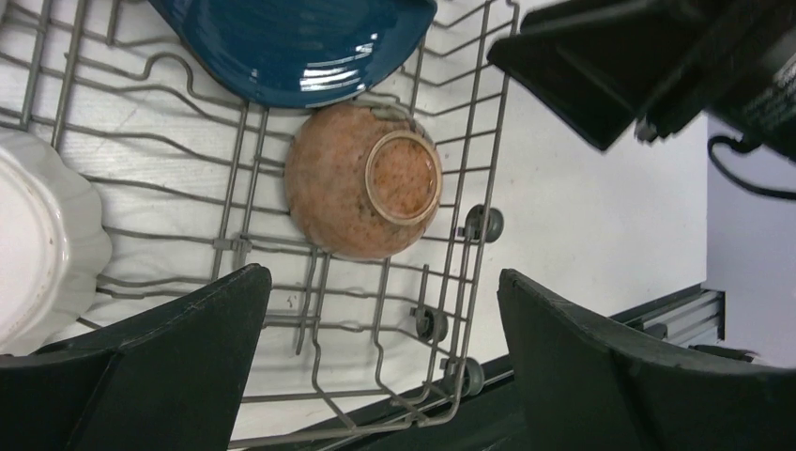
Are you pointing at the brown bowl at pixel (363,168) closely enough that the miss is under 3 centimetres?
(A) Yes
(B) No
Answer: B
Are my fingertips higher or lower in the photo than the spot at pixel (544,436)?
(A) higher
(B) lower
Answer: A
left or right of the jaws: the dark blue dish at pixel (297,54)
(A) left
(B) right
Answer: A
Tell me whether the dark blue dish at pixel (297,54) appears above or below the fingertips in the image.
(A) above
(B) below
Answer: A
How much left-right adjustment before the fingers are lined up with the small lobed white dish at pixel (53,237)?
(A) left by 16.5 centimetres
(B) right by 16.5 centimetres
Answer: A
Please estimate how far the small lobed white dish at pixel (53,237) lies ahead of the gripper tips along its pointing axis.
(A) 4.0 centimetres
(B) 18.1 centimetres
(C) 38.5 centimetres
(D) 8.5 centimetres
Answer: A
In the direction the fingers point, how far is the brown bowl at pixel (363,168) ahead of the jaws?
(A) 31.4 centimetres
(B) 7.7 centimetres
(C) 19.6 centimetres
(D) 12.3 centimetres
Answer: D
